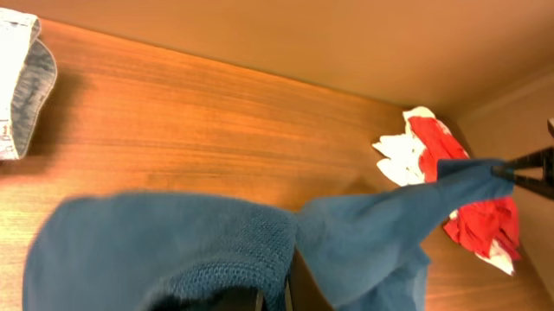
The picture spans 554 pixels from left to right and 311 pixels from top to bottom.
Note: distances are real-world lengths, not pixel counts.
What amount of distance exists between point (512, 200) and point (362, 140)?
1.452 feet

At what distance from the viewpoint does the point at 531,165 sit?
40.9cm

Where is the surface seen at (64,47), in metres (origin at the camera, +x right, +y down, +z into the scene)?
(-0.360, -0.185, 0.470)

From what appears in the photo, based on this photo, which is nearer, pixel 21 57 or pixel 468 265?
pixel 21 57

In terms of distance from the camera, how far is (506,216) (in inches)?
28.05

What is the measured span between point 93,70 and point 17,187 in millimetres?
223

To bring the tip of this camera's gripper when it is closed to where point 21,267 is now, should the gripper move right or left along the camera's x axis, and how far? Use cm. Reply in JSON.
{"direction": "left", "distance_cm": 28.9}

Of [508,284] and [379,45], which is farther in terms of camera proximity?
[508,284]

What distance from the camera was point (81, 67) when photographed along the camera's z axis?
46.5 centimetres

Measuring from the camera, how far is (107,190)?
392mm

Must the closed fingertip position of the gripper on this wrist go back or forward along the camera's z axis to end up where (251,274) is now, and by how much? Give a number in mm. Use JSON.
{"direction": "back", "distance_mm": 26}

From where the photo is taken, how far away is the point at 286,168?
54.6 centimetres

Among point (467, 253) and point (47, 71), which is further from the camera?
point (467, 253)

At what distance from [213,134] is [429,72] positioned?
1.894 ft

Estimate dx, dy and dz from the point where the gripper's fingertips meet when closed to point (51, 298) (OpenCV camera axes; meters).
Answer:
(-0.230, 0.112, 0.190)

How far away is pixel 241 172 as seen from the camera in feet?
1.64

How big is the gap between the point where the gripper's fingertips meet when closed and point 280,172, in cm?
44.1

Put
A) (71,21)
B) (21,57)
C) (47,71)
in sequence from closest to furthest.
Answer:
(21,57) < (47,71) < (71,21)

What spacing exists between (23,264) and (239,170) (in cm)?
30.3

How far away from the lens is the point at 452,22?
575mm

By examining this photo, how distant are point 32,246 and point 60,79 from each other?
26.3 centimetres

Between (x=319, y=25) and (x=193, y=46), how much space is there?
257 mm

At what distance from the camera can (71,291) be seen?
276mm

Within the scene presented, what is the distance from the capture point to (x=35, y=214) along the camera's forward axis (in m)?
0.34

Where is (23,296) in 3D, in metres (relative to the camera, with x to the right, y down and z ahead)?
(-0.275, 0.153, 0.303)

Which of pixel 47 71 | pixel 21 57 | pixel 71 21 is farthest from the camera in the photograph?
pixel 71 21

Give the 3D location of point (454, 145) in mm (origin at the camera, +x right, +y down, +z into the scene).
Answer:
(505, -31, 792)
